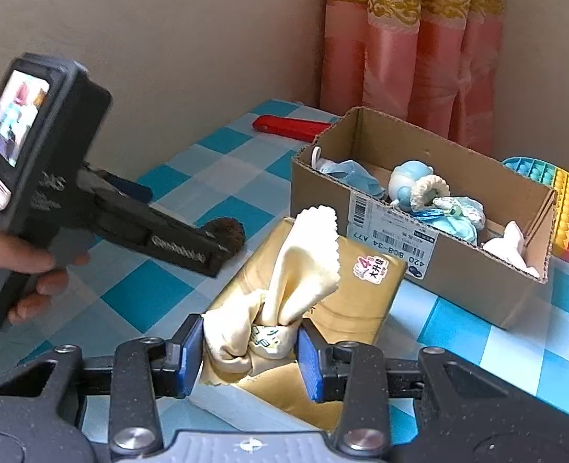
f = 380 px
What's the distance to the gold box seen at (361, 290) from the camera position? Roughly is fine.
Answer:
23cm
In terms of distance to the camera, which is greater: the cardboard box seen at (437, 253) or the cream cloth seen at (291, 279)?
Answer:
the cardboard box
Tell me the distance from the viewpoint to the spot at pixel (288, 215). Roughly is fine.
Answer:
38cm
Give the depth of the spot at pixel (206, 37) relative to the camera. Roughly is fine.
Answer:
42cm
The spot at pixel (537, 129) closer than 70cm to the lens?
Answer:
no
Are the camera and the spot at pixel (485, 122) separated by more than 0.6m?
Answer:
yes
